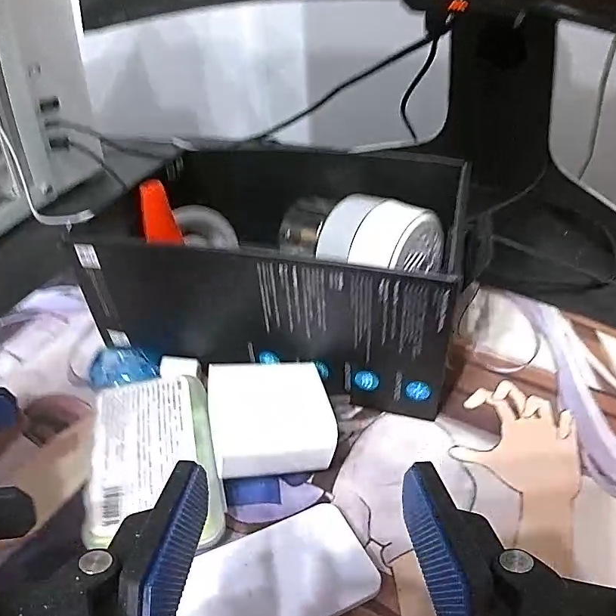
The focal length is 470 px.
- To crop the white square charger out of the photo while keeping the orange cone, which edge should you trim from: top or bottom?
Options: top | bottom
- bottom
- To nest the white square charger onto the orange cone, which horizontal direction must the white square charger move as the camera sees it: right or left?
Options: left | right
- left
- If a scanner bar swept this photo starting at its right side, which would it pass over sooner, the white square charger or the orange cone?
Options: the white square charger | the orange cone
- the white square charger
- Say the green-yellow labelled pack is blown leftward. Does it drift toward the edge or the middle of the image?
Options: the edge | the middle
- the edge
- From the camera's view, the space between the white cylinder seen at (382, 233) and the green-yellow labelled pack lies on which side of the white cylinder seen at (382, 233), left or right?
Options: left | right
- left
